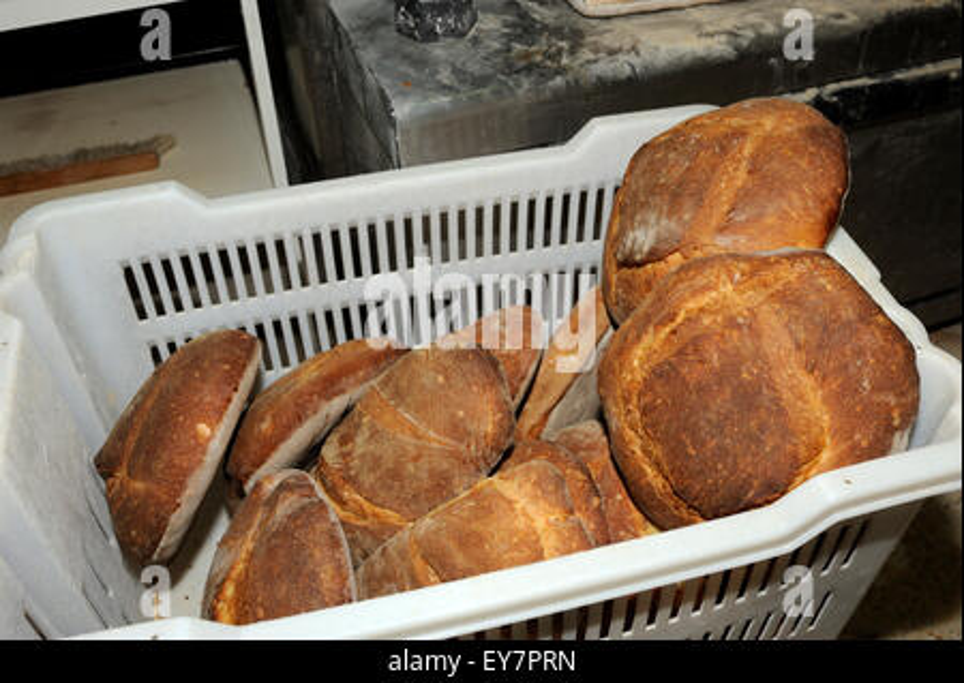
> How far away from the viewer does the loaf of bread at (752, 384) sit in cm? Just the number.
102.5
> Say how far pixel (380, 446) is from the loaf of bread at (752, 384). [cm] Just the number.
35.8
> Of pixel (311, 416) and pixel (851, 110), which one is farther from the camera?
pixel (851, 110)
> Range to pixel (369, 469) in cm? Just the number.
118.3
